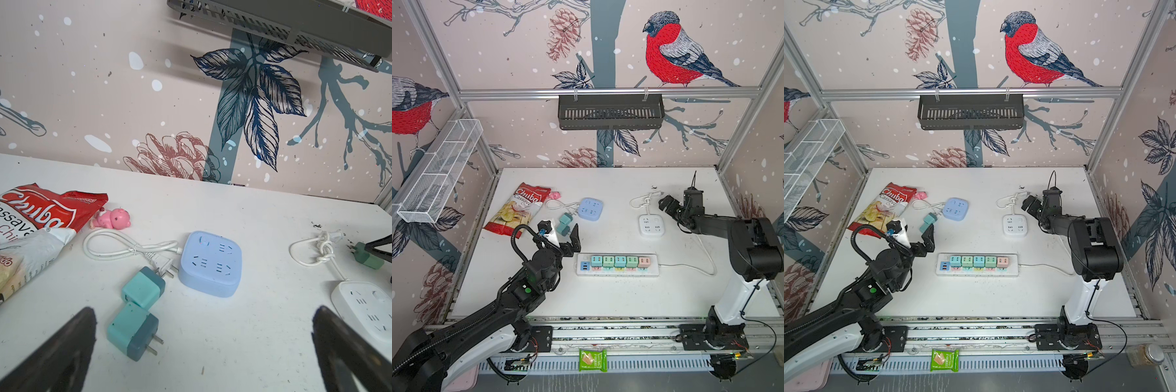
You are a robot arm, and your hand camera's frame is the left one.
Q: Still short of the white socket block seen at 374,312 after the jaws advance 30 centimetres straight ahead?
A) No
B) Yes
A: A
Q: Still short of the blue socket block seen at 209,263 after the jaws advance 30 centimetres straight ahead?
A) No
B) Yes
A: A
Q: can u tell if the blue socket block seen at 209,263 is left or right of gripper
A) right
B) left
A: A
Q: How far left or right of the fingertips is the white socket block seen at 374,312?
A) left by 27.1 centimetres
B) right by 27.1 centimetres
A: B
